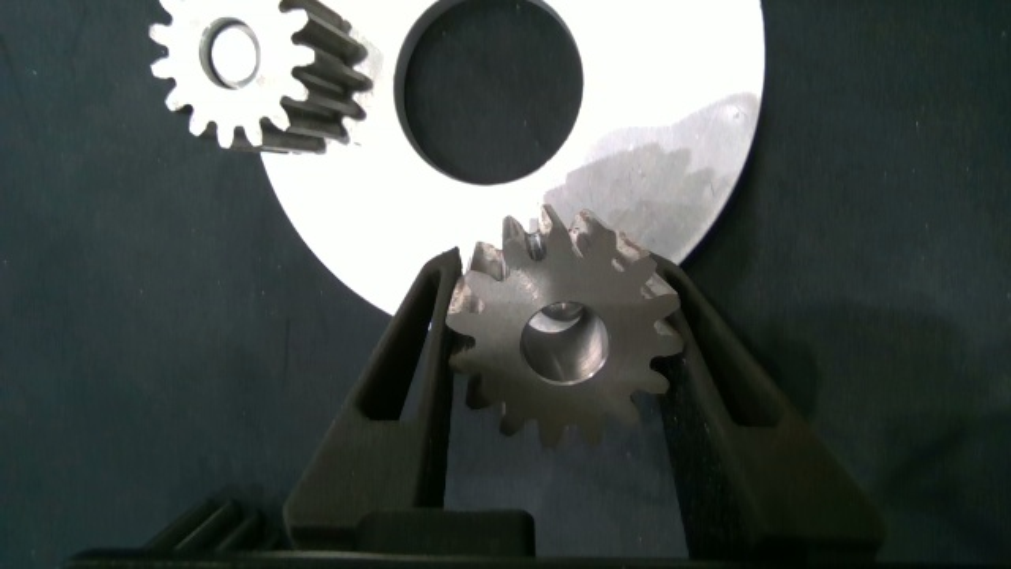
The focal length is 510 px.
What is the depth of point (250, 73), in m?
0.112
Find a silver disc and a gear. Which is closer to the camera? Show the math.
Silver disc: at (648, 163), depth ≈ 13.2 cm
Gear: at (559, 364), depth ≈ 9.5 cm
Comparison: 9.5 < 13.2
Closer to the camera: gear
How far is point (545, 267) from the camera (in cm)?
8.6
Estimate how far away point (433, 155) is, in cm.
14.5
